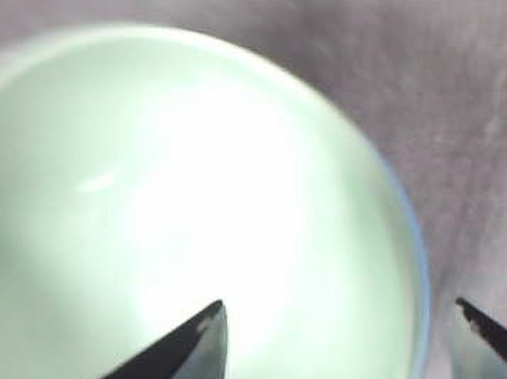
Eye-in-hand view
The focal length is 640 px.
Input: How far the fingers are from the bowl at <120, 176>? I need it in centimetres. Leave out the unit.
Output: 11.4
